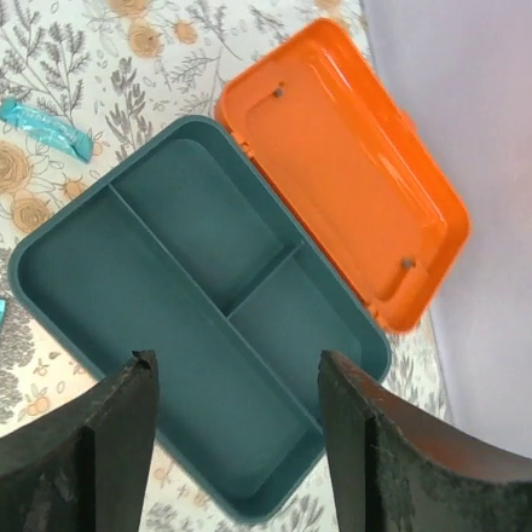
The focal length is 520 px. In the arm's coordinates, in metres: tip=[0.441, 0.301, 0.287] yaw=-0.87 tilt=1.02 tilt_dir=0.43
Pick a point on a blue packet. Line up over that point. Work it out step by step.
Blue packet: pixel (48, 129)
Where the gripper would land: (99, 350)
Offset right in the image ≈ -0.042 m
Offset up in the image ≈ 0.167 m
Image right, in the arm's axes = (cos(yaw), sin(yaw)) = (cos(-0.87), sin(-0.87)) = (0.645, -0.764)
Image up, in the arm's axes = (-sin(yaw), cos(yaw)) = (0.764, 0.645)
Move = offset right × image right + offset up × image up = -0.042 × (0.645, -0.764) + 0.167 × (0.764, 0.645) = (0.100, 0.140) m
Goal = tip + move = (0.441, 0.301) + (0.100, 0.140) = (0.541, 0.441) m
Length of the move = √(0.100² + 0.140²) = 0.172 m
Lined up already (within 0.02 m)? 0.172 ≥ 0.02, so no
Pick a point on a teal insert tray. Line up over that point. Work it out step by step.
Teal insert tray: pixel (177, 269)
Where the gripper would land: (99, 350)
Offset right in the image ≈ 0.027 m
Offset up in the image ≈ 0.049 m
Image right, in the arm's axes = (cos(yaw), sin(yaw)) = (cos(-0.87), sin(-0.87)) = (0.645, -0.764)
Image up, in the arm's axes = (-sin(yaw), cos(yaw)) = (0.764, 0.645)
Move = offset right × image right + offset up × image up = 0.027 × (0.645, -0.764) + 0.049 × (0.764, 0.645) = (0.055, 0.011) m
Goal = tip + move = (0.441, 0.301) + (0.055, 0.011) = (0.496, 0.312) m
Length of the move = √(0.055² + 0.011²) = 0.056 m
Lined up already (within 0.02 m)? 0.056 ≥ 0.02, so no
